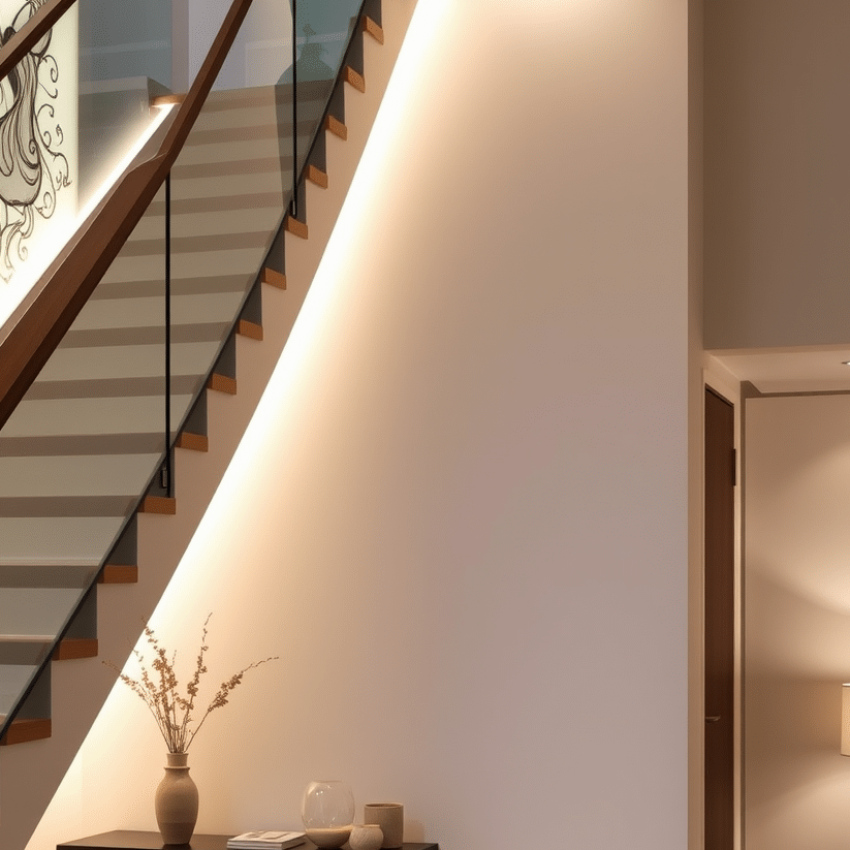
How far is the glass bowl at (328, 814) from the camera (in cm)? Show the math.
Endpoints: (328, 780), (328, 848)
Physical span ~ 22.3 cm
Apparent span = 848 - 780 = 68 px
Focal length ~ 1540 px
Distance = focal length * physical span / apparent span = 1540 * 22.3 / 68 = 505.0 cm
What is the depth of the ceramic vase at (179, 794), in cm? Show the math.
Endpoints: (176, 752), (176, 846)
Physical span ~ 31.3 cm
Apparent span = 846 - 752 = 94 px
Distance = focal length * physical span / apparent span = 1540 * 31.3 / 94 = 512.8 cm
